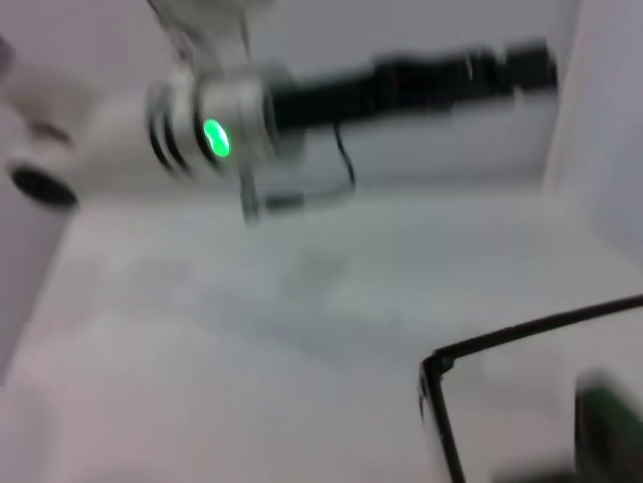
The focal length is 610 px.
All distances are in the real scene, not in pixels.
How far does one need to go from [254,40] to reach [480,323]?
379 mm

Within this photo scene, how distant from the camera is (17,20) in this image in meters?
0.606

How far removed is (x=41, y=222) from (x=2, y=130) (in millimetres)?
115

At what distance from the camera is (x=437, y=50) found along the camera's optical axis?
0.691m

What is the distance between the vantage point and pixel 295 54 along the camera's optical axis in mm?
668

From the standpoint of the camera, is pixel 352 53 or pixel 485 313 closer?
pixel 485 313

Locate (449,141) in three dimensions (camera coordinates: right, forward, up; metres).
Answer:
(0.150, 0.752, 0.126)

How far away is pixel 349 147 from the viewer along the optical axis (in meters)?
0.736

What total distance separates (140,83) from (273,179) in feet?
0.579

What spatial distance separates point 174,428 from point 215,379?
0.048m

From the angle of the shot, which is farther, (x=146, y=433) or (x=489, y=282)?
(x=489, y=282)

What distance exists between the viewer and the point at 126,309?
51.0 centimetres

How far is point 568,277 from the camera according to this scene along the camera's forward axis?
1.863 ft

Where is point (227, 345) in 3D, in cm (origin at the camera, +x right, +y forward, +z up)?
(-7.9, 47.8, -8.0)

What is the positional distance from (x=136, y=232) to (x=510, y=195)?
1.342ft

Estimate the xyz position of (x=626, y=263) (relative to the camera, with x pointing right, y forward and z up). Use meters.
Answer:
(0.287, 0.591, -0.019)

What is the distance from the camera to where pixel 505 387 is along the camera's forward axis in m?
0.452

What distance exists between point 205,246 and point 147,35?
0.756 feet

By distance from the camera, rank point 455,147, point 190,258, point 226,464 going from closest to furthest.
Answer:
1. point 226,464
2. point 190,258
3. point 455,147

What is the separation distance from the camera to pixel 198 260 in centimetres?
57.3

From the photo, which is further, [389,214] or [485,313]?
[389,214]

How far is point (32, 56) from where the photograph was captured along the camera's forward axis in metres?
0.624

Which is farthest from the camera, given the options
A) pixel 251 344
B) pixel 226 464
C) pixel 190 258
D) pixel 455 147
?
pixel 455 147
